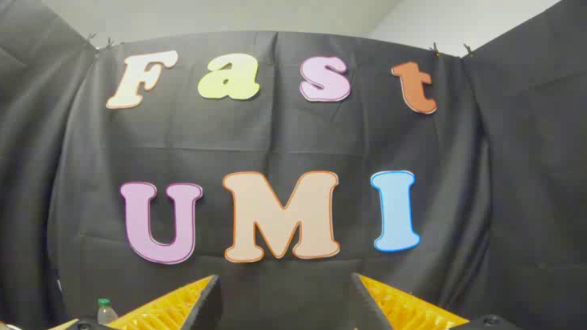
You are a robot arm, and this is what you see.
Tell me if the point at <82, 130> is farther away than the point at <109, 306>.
Yes

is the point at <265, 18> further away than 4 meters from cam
No

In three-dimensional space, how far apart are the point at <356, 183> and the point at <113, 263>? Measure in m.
Approx. 0.895 meters

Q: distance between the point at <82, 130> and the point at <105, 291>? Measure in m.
Approx. 0.725 meters

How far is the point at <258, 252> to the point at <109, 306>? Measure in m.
Approx. 0.477 meters

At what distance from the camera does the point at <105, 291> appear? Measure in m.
Approx. 0.642 meters

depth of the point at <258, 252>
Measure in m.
Approx. 0.735 meters

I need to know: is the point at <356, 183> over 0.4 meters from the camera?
Yes

